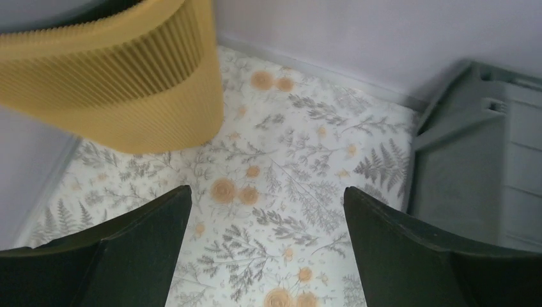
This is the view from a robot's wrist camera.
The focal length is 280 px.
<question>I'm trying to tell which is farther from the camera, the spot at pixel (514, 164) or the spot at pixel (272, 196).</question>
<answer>Looks like the spot at pixel (272, 196).</answer>
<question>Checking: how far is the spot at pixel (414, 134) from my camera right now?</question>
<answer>About 47.2 cm from the camera.</answer>
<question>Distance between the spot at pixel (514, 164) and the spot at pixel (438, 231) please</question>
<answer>Somewhere around 28.5 cm.</answer>
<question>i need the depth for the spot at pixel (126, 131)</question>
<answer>Somewhere near 32.1 cm.</answer>
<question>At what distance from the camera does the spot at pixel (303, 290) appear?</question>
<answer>Its depth is about 39.9 cm.</answer>
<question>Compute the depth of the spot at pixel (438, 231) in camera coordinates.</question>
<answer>Approximately 8.8 cm.</answer>
